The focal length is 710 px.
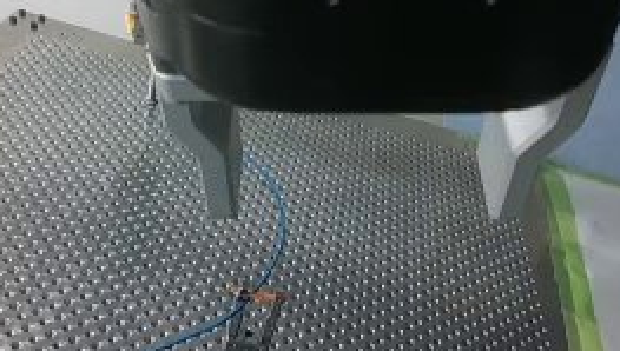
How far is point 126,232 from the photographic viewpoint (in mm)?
740

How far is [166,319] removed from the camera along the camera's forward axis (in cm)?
65.8

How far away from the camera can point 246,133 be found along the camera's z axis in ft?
3.13

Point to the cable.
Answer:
(281,229)

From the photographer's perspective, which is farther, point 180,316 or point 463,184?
point 463,184

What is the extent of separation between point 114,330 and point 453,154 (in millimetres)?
585

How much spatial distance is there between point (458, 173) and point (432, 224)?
0.486 feet

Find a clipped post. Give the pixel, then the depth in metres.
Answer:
(253, 309), 0.498 metres

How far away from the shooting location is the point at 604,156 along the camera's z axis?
1130 mm

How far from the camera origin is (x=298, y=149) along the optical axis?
95.3 cm

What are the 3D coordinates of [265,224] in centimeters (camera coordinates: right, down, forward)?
(-5.0, 5.6, 80.5)

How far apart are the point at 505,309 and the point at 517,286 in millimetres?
50

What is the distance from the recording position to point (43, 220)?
72.6 centimetres

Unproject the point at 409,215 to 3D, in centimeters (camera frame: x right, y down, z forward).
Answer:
(12.3, 5.0, 88.8)

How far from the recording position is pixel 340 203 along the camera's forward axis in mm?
875

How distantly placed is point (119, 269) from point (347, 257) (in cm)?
24.7

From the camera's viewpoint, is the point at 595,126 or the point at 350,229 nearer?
the point at 350,229

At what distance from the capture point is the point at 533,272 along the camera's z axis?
0.86 meters
